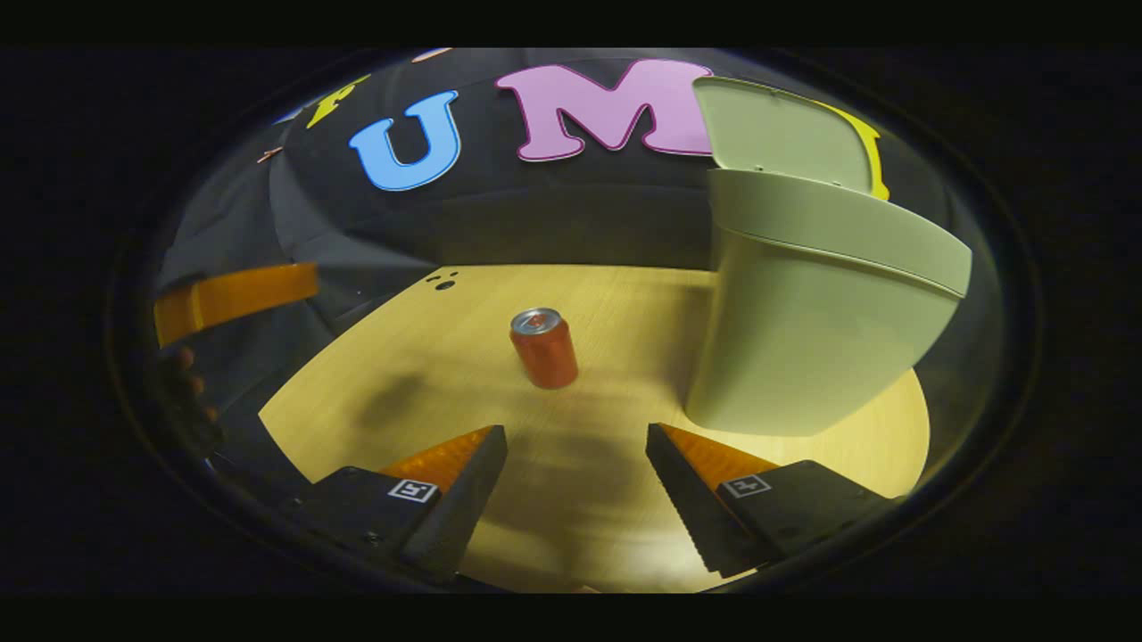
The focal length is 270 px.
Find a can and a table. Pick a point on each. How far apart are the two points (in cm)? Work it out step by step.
Can: pixel (544, 348), depth ≈ 27.5 cm
Table: pixel (428, 374), depth ≈ 36.7 cm
Offset in the image plane ≈ 19.7 cm
Depth offset = 36.7 - 27.5 = 9.2 cm
Total distance = √(offset in the image plane² + depth offset²) = √(19.7² + 9.2²) = 21.7 cm
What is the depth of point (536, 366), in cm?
29.4
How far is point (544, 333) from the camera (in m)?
0.265
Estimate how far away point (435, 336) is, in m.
0.442
